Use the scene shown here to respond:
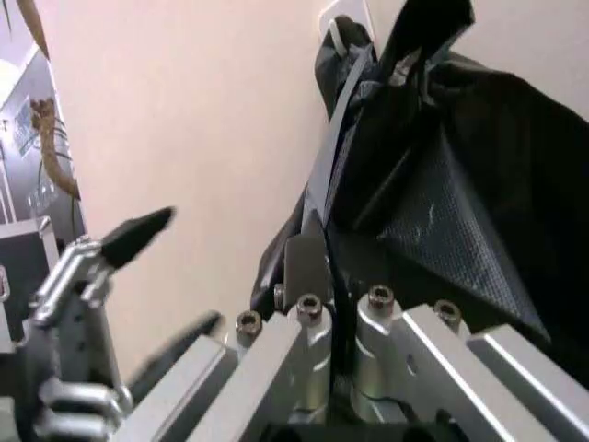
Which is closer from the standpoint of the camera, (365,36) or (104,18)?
(365,36)

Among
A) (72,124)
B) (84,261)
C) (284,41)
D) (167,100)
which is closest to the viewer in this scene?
(84,261)

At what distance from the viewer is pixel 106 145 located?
55.7 centimetres

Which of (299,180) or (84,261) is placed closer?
(84,261)

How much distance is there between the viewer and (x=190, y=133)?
1.447 ft

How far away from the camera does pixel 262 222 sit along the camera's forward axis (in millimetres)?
388

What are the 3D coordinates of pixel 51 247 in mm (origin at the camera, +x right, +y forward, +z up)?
(-764, 940, -60)

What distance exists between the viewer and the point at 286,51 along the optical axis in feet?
1.14

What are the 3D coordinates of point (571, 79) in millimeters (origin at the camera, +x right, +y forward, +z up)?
(211, 222, 80)

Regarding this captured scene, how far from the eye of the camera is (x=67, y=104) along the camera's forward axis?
24.13 inches

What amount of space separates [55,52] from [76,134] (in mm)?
140

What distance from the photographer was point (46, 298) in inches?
7.99

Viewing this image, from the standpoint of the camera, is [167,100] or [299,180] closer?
[299,180]

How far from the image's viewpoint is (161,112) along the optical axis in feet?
1.54

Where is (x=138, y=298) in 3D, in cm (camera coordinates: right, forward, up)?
(-28.6, 55.6, -10.7)

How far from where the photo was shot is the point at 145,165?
1.652ft

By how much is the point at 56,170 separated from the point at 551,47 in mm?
1229

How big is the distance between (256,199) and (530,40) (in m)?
0.29

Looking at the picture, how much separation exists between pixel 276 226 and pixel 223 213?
0.09m

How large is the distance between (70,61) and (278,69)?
49.6cm

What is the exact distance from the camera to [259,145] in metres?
0.38

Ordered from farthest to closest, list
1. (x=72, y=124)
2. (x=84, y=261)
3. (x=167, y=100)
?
(x=72, y=124)
(x=167, y=100)
(x=84, y=261)

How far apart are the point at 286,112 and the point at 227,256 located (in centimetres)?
17.4
